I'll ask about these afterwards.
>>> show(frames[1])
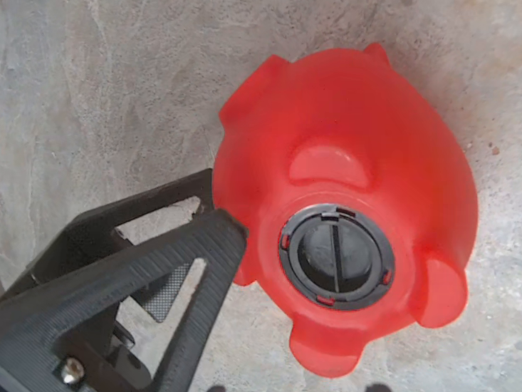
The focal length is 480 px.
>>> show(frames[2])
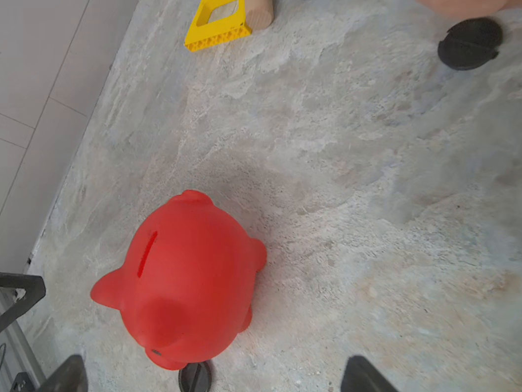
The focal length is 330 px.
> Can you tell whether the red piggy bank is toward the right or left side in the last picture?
left
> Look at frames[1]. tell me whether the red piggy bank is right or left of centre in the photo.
right
